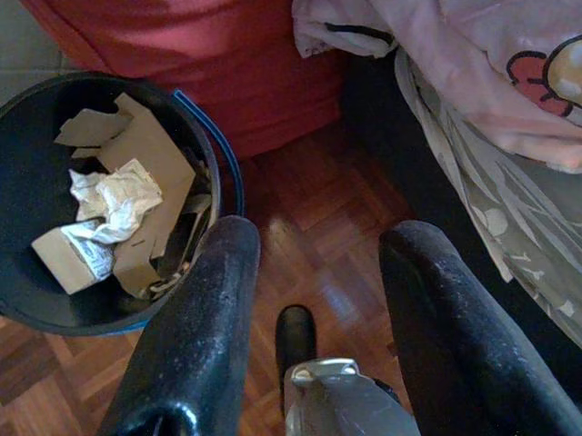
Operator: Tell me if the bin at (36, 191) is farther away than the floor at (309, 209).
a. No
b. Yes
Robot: a. No
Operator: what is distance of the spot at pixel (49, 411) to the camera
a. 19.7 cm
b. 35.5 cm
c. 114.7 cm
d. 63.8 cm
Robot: d. 63.8 cm
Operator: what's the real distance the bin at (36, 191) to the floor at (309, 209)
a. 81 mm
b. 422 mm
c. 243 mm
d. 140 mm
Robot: b. 422 mm
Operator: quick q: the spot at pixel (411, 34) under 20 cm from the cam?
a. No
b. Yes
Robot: a. No
